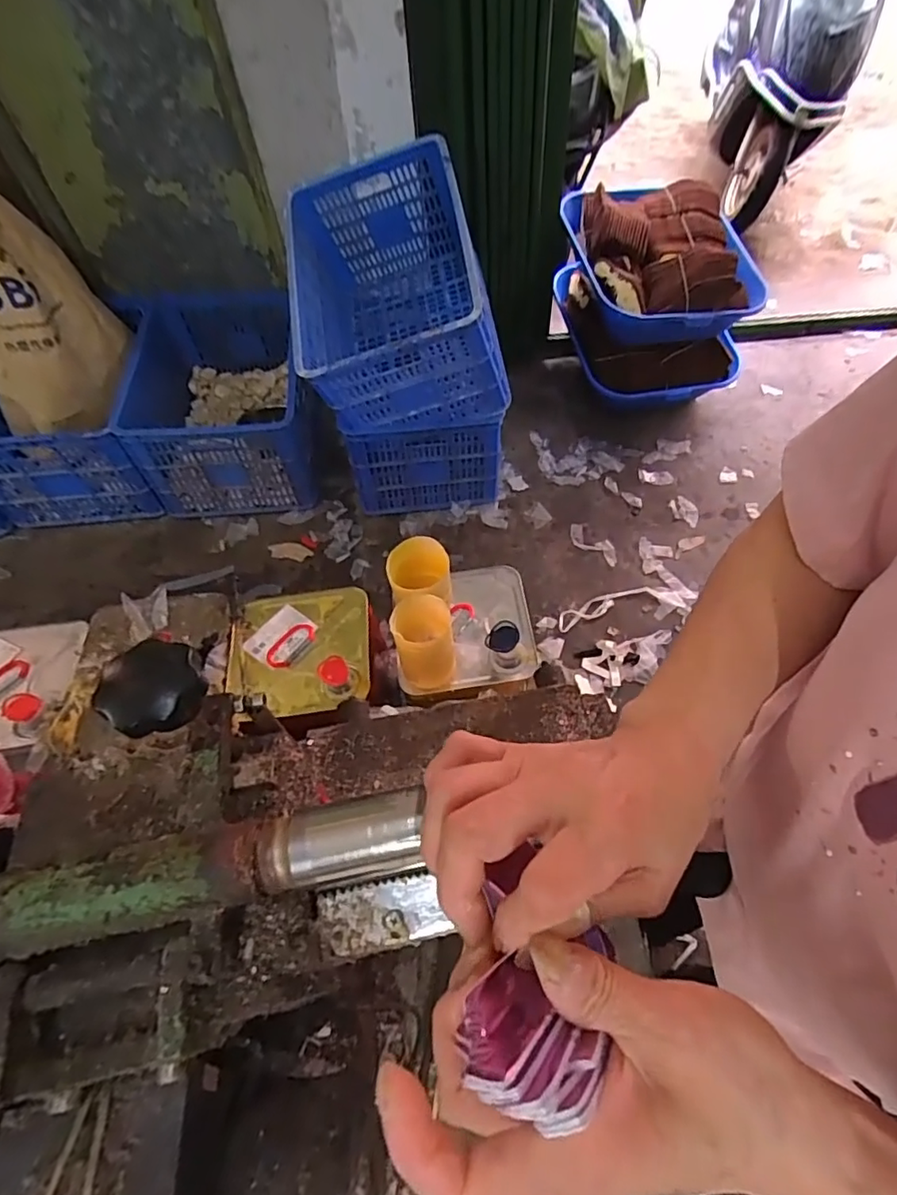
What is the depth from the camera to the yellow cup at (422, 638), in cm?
88.3
